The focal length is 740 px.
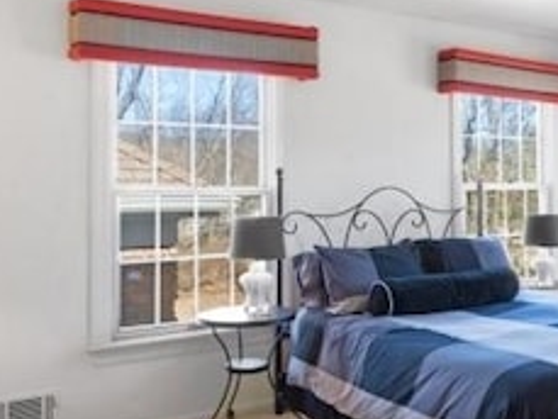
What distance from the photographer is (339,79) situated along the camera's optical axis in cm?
458

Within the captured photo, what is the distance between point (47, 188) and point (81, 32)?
769 millimetres

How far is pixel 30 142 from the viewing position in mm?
3918

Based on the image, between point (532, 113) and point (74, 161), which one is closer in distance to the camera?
point (74, 161)

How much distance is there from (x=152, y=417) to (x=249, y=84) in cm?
187

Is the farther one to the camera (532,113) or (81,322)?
(532,113)

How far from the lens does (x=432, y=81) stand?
4836mm

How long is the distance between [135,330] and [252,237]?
0.83m

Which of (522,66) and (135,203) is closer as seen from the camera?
(135,203)

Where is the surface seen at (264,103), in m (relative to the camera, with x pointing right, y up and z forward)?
(-0.06, 0.62, 4.45)

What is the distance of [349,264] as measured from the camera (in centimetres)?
401

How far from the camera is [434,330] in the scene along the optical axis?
3388mm

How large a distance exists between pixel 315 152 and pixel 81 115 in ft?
4.22

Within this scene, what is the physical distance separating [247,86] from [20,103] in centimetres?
117

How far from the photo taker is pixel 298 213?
4467 mm

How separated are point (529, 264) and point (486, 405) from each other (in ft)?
9.40

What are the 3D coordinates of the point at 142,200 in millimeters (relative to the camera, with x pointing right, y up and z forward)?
(-673, 55, 4177)

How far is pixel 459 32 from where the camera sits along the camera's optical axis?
493 cm

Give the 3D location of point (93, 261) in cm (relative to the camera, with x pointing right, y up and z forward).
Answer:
(-87, -25, 403)

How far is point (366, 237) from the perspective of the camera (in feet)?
15.4

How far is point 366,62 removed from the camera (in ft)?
15.3
